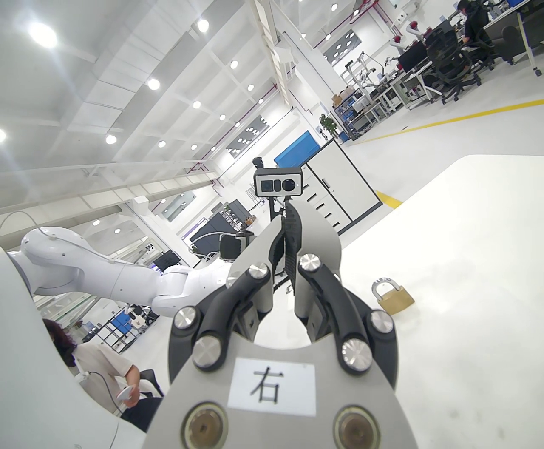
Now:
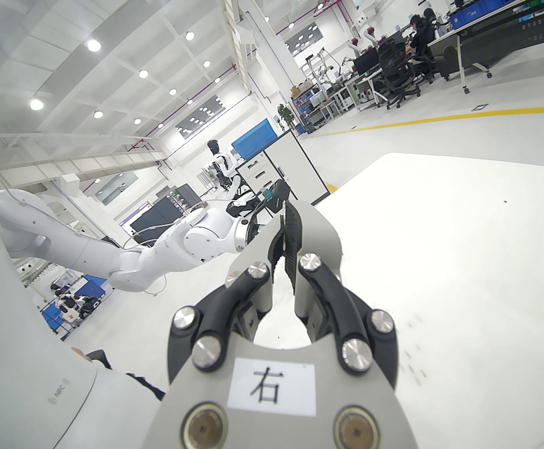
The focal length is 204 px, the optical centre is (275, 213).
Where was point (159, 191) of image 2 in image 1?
[214, 208]
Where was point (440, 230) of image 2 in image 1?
out of view
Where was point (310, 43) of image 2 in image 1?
[348, 50]
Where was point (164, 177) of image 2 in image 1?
[217, 194]
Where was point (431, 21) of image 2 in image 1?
[482, 3]
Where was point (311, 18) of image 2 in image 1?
[347, 25]
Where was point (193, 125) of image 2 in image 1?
[241, 145]
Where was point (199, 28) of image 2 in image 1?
[241, 56]
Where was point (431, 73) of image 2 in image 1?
[490, 58]
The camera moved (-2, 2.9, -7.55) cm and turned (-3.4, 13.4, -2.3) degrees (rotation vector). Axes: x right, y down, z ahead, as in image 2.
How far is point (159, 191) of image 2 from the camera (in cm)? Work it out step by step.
Same point in image 1: (214, 208)
Lens distortion: small
With the camera's turn undone = (214, 208) rotated by (3.4, -13.4, 2.3) degrees = (157, 191)
Parallax in x = 157 − 159 = -2 px, too small to triangulate
Estimated depth ≈ 623.9 cm
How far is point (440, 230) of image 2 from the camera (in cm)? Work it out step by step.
Same point in image 1: out of view, so can't triangulate
Estimated depth ≈ 32.0 cm
